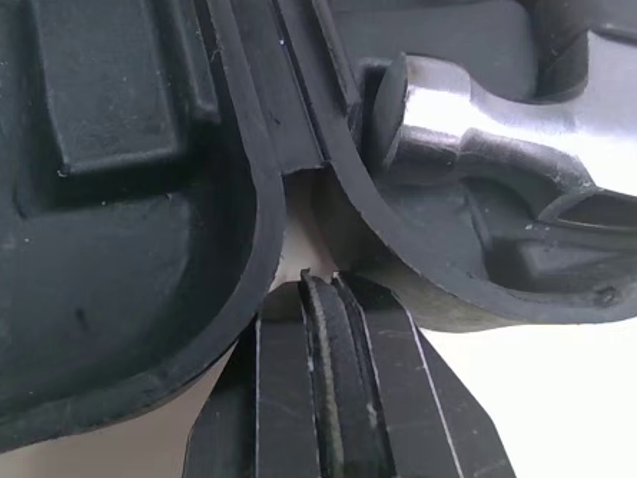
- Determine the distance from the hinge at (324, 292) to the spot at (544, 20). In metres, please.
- Close to 0.078 meters.
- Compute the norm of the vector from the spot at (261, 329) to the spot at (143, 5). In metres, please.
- approx 0.075 meters
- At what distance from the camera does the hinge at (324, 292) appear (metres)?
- Looks like 0.083 meters.
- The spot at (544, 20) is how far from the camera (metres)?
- Estimated at 0.118 meters.
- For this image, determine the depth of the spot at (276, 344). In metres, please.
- It's about 0.072 meters away.
